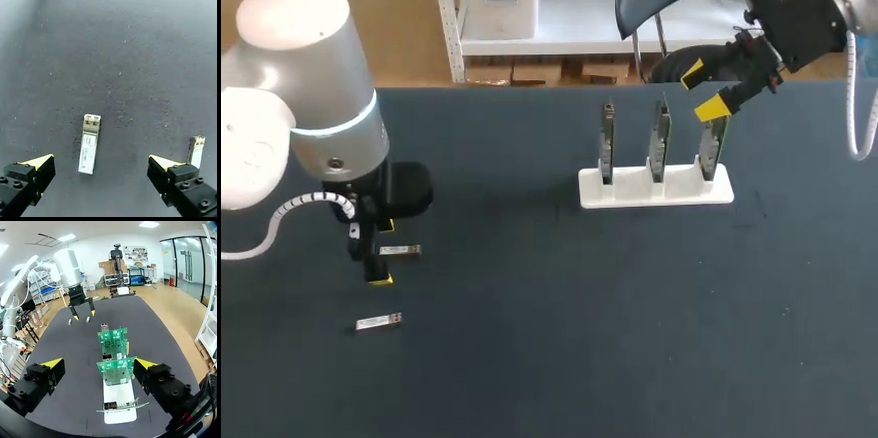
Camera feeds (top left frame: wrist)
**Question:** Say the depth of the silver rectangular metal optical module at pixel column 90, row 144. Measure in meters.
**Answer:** about 0.109 m

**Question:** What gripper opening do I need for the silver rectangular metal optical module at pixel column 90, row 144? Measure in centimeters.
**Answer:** about 1.3 cm

